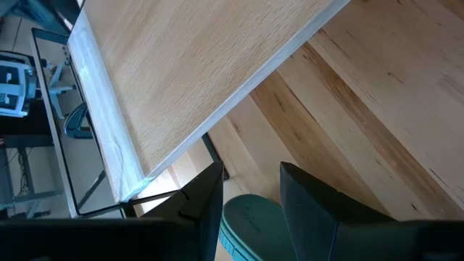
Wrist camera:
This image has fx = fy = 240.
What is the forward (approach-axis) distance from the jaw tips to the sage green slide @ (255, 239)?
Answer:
2.8 inches
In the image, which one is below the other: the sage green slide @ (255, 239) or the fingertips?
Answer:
the sage green slide @ (255, 239)
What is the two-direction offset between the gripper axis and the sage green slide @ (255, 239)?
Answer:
0.4 inches to the right and 4.3 inches down
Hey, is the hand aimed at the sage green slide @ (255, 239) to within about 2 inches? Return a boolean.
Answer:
false
